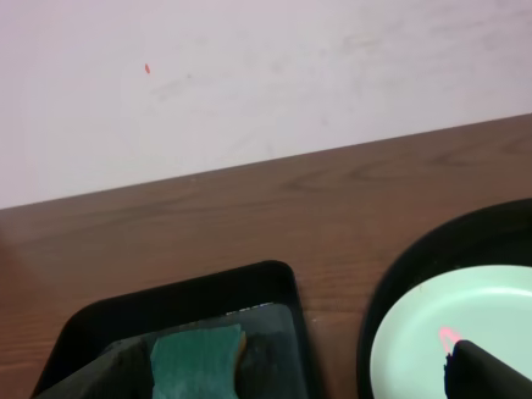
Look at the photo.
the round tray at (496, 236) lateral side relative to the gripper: Right
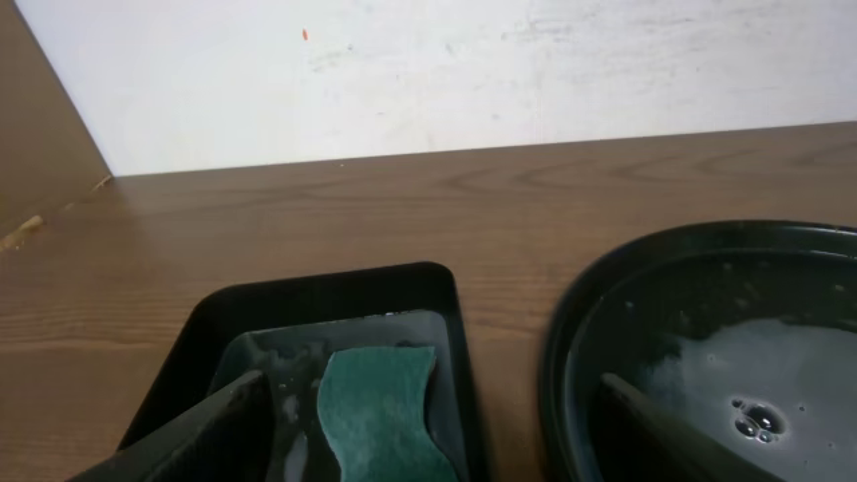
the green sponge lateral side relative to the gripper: Left
